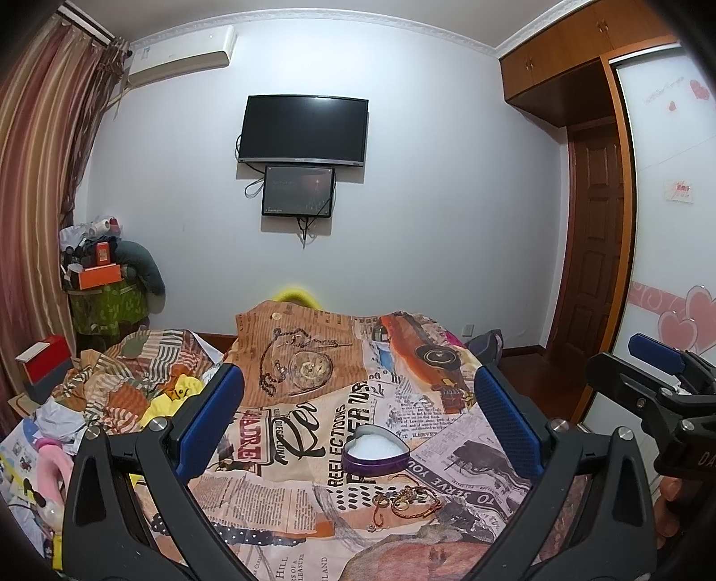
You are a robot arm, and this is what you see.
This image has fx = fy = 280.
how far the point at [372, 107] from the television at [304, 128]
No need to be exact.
0.5 m

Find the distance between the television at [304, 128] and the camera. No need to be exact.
1.4 m

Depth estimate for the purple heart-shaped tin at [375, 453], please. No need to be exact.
0.4 m

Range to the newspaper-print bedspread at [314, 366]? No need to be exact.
0.8 m

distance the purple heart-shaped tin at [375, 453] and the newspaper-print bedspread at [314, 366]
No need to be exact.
0.4 m

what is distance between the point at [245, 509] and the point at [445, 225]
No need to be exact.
1.8 m

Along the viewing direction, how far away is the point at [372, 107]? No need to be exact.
1.5 m

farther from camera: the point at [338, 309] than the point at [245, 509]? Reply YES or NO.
YES

